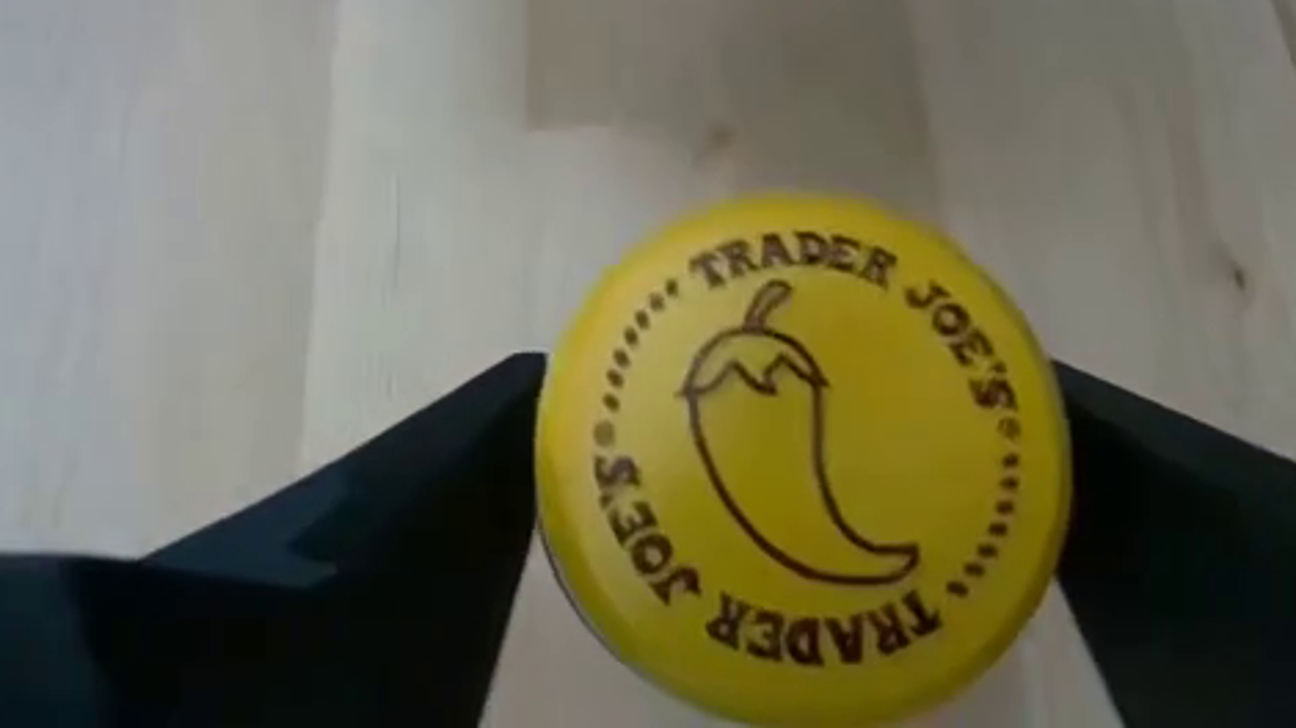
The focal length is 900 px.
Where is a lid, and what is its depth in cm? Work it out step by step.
Pixel: (803, 439)
Edge pixels: (539, 459), (1065, 459)
Span in the image = 1065 - 539 = 526 px
Actual span ~ 4.6 cm
Distance = focal length * actual span / span in the image = 900 * 4.6 / 526 = 7.9 cm
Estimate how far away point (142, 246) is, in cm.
19.7
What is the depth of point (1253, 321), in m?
0.195
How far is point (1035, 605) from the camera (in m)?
0.074
